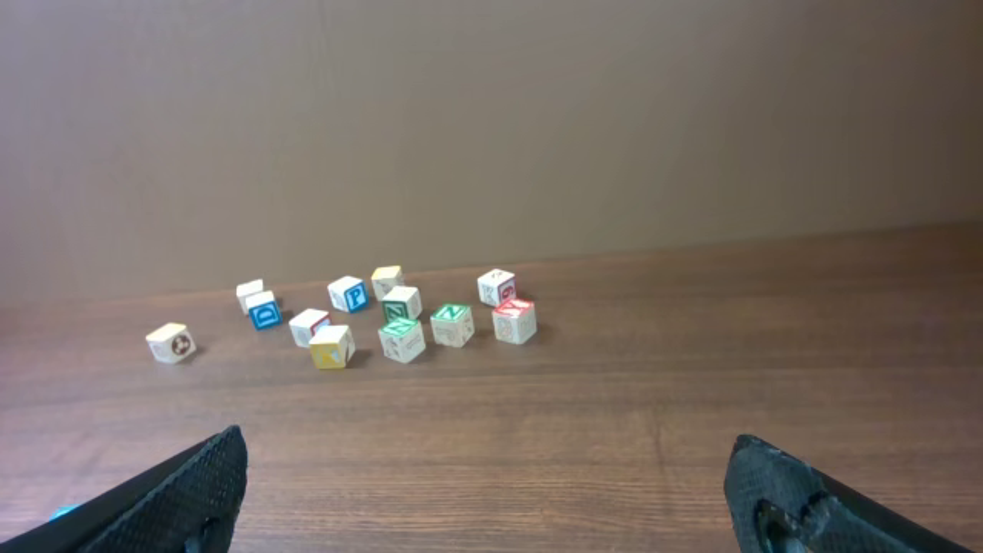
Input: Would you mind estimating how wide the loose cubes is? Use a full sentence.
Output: Edge to edge, the loose cubes spans 1.6 inches.
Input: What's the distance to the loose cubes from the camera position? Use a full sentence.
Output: From where the picture was taken, the loose cubes is about 18.1 inches away.
